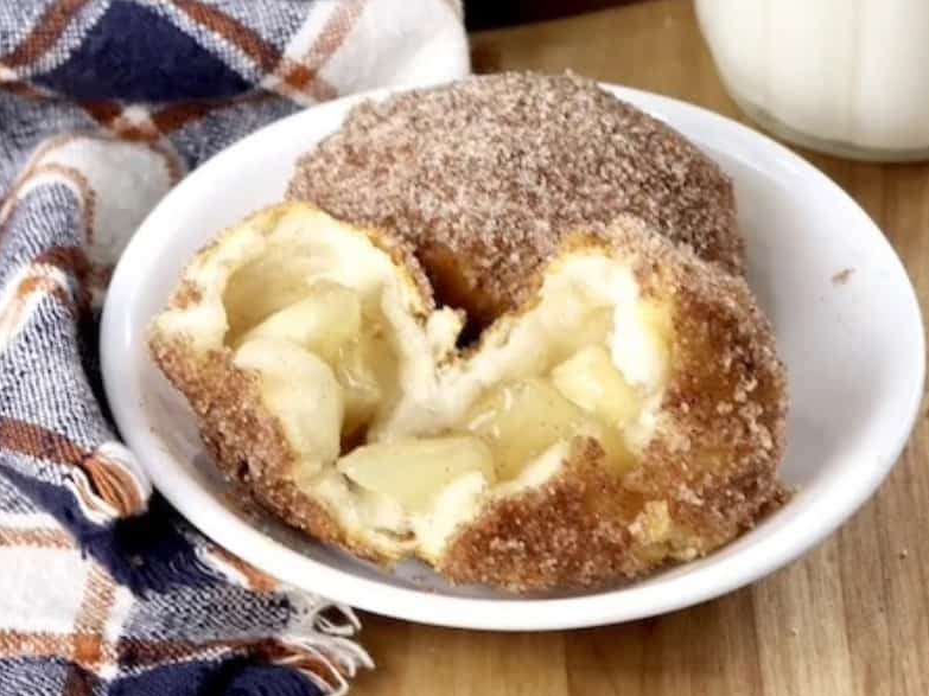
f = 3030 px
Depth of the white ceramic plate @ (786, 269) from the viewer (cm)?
That's 65.8 cm.
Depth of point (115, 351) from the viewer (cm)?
That's 61.7 cm.
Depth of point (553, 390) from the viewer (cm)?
That's 58.2 cm.
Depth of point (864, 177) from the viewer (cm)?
That's 71.5 cm.
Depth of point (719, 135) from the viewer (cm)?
That's 67.1 cm.
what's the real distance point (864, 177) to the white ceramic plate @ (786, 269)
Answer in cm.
About 6.6 cm, straight-line.
